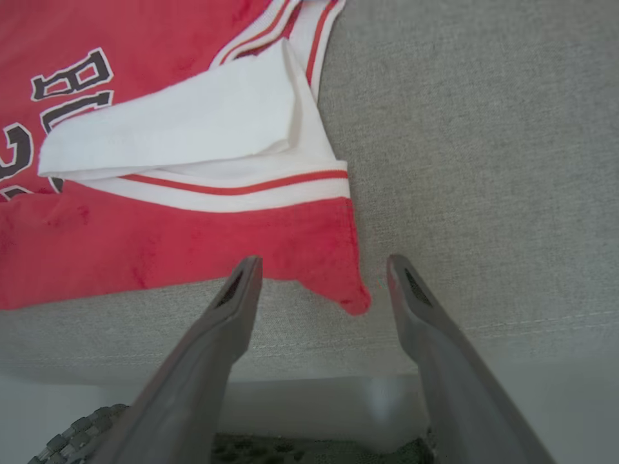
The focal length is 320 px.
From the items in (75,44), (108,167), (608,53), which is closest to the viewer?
(608,53)

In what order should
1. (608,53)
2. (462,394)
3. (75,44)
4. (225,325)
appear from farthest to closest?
(75,44), (608,53), (225,325), (462,394)

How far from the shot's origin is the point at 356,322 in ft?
0.55

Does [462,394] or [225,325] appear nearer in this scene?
[462,394]

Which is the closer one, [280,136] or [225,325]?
[225,325]

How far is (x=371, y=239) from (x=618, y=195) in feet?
0.36

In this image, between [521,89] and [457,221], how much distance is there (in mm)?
65

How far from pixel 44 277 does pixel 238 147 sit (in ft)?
0.52

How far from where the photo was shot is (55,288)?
204 millimetres

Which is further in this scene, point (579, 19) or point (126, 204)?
point (126, 204)

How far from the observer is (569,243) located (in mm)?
134

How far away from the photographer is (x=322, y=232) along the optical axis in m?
0.16

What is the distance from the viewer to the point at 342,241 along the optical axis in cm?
15.3

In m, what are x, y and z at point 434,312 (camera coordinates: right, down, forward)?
(0.032, 0.021, 0.080)

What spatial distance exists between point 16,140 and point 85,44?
0.252 feet

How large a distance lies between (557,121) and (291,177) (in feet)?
0.40

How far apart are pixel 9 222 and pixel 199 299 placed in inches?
5.18

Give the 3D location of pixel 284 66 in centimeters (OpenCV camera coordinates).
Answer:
(-1.1, -7.2, 13.8)

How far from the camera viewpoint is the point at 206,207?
0.562 feet

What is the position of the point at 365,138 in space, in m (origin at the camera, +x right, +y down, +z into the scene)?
(0.027, -0.045, 0.152)

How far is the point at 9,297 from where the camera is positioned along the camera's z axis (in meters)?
0.21

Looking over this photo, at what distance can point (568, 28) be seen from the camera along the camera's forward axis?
0.423 feet

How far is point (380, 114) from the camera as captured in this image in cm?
15.0
